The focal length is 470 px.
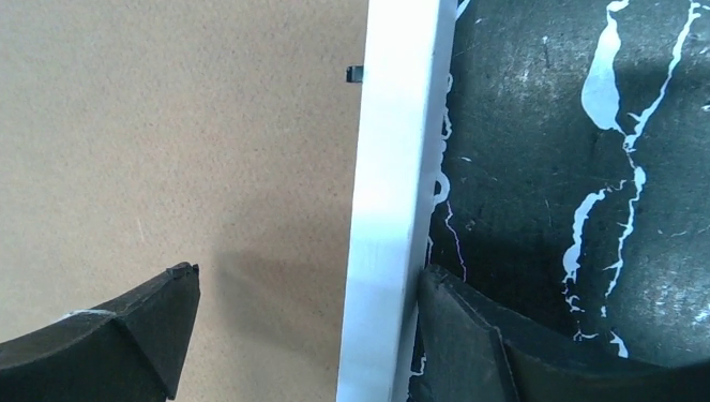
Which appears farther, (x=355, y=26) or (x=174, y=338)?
(x=355, y=26)

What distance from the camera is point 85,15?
0.624ft

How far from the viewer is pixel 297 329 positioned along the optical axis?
178 mm

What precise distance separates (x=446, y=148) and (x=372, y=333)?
6.1cm

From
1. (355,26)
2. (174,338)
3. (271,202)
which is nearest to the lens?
(174,338)

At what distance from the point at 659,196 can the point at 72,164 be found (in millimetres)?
227

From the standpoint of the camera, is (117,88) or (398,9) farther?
(117,88)

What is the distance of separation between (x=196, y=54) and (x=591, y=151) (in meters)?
0.135

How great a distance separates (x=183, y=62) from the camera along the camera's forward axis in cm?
17.3

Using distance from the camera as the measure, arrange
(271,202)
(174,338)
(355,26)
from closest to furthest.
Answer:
1. (174,338)
2. (355,26)
3. (271,202)

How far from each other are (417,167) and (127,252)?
14.3 cm

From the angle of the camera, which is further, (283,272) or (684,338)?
(283,272)

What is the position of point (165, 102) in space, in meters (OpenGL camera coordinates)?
(-0.074, 0.039, -0.179)

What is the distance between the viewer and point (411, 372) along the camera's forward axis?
160 millimetres

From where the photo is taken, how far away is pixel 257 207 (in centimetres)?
17.2

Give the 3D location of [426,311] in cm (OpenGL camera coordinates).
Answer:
(2.1, -3.2, -13.6)

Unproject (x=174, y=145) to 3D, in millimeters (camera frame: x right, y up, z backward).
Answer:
(-72, 22, -181)

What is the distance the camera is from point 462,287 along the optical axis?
12.0 centimetres

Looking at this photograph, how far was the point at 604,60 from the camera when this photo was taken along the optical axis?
123 millimetres

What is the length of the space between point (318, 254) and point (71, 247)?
0.451 feet

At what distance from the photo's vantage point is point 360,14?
5.62 inches

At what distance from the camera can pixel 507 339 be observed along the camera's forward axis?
84 mm

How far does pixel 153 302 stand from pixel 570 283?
0.113 m
